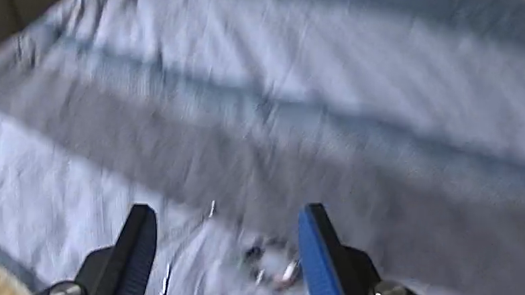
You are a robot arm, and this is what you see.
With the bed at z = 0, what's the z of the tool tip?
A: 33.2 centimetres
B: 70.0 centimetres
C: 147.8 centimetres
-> A
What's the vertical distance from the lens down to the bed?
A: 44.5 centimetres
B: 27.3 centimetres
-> A
